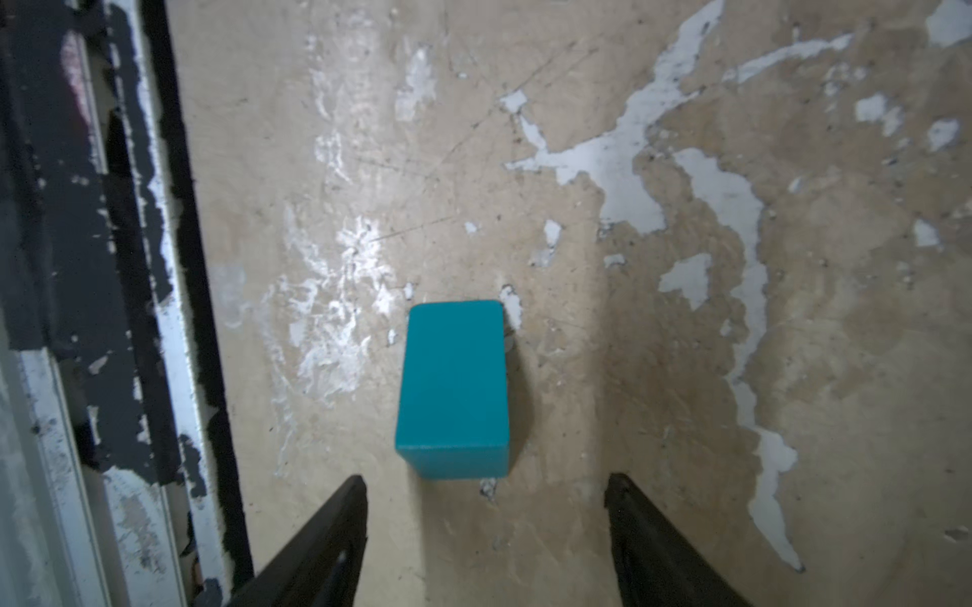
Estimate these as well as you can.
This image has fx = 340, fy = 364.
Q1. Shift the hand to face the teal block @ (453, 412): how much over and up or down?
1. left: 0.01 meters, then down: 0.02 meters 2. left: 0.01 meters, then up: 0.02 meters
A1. 2. left: 0.01 meters, then up: 0.02 meters

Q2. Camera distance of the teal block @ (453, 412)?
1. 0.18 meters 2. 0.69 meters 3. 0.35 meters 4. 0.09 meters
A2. 4. 0.09 meters

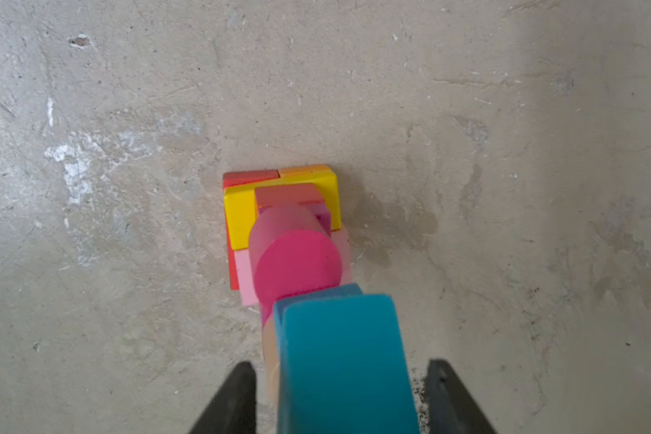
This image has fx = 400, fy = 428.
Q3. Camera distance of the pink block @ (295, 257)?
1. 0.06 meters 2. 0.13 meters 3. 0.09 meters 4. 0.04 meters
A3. 2. 0.13 meters

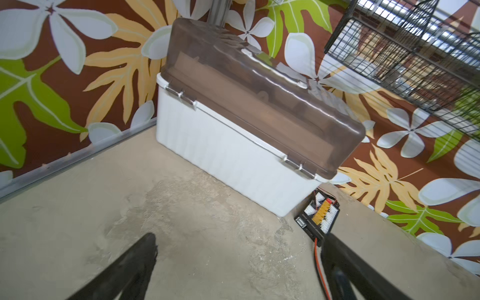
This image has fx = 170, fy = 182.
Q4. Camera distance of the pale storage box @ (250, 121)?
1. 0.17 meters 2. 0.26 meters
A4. 2. 0.26 meters

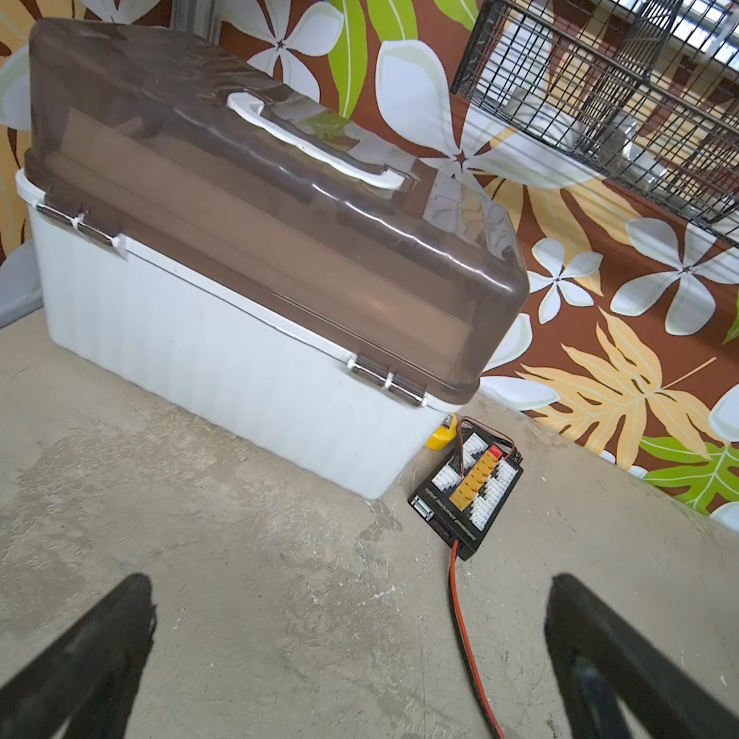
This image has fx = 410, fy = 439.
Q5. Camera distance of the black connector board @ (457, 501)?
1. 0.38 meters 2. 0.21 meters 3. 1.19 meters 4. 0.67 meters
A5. 1. 0.38 meters

